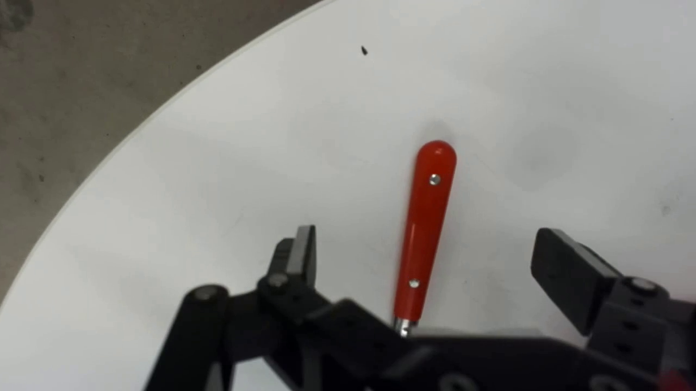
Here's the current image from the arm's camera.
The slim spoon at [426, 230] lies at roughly 7.2 inches from the camera.
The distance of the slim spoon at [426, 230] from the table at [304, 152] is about 2.7 inches.
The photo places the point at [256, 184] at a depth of 7.9 inches.
